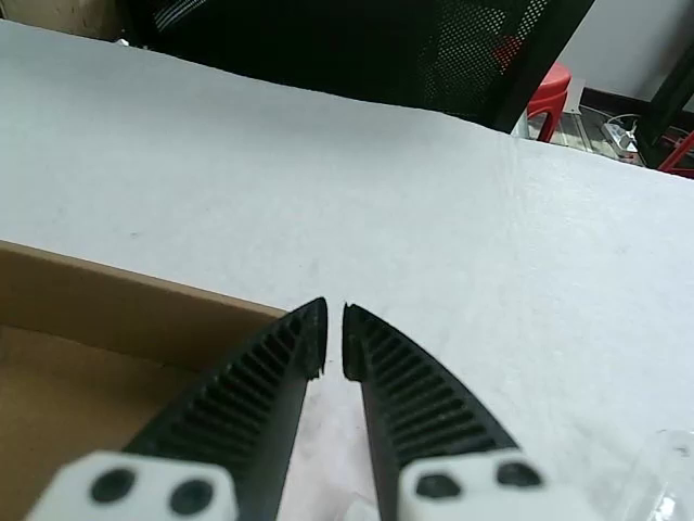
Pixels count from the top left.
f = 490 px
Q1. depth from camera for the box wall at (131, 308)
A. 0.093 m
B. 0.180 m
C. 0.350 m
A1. B

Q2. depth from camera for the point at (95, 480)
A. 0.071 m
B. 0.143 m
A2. A

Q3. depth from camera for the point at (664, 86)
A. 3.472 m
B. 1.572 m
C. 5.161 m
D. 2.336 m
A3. B

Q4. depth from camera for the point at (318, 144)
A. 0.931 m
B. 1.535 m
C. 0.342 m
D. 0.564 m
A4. C

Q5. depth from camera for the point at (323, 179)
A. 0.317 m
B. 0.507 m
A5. A

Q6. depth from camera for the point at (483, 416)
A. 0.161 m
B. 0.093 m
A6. B

